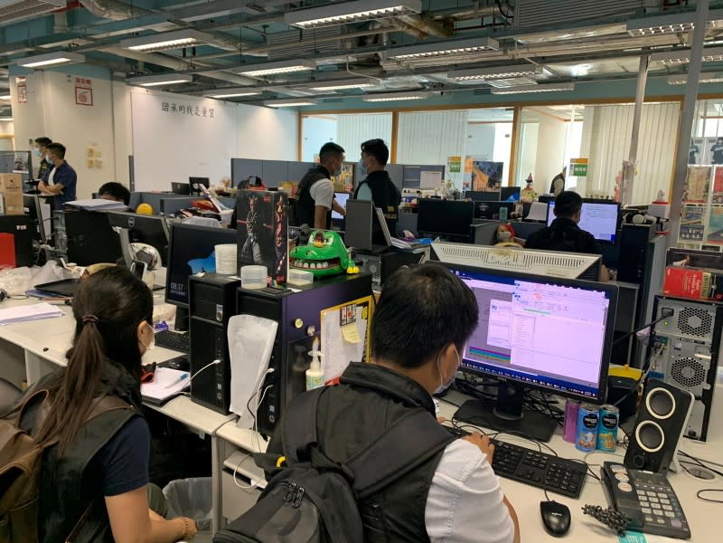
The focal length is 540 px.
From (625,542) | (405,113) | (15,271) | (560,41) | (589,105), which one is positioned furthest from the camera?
(405,113)

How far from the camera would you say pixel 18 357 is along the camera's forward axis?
9.02 ft

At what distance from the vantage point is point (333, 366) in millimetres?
1659

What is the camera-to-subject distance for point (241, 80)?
8797 mm

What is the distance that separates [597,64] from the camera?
7637 mm

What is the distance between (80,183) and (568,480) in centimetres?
926

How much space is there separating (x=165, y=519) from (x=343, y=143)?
1126cm

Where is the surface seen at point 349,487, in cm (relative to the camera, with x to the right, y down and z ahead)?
(-2, 33, 83)

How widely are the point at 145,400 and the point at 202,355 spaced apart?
0.89 ft

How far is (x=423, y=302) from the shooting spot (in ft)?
3.41

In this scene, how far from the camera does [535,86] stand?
7.71 meters

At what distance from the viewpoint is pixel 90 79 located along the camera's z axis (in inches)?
348

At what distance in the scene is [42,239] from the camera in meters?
3.68

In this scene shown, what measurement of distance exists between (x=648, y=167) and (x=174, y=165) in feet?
27.4

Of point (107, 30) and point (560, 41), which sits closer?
point (560, 41)

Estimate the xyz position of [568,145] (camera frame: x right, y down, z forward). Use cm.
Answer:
(394, -241, 1030)

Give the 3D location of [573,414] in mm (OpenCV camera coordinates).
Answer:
(609, 412, 1551)

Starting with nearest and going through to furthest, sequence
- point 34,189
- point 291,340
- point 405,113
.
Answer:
point 291,340 → point 34,189 → point 405,113

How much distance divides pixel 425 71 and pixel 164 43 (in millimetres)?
3420

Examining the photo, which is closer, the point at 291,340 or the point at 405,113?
the point at 291,340

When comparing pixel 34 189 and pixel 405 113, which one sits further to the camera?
pixel 405 113

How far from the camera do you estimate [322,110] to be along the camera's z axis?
12.1 metres

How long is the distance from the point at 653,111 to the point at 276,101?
6798mm
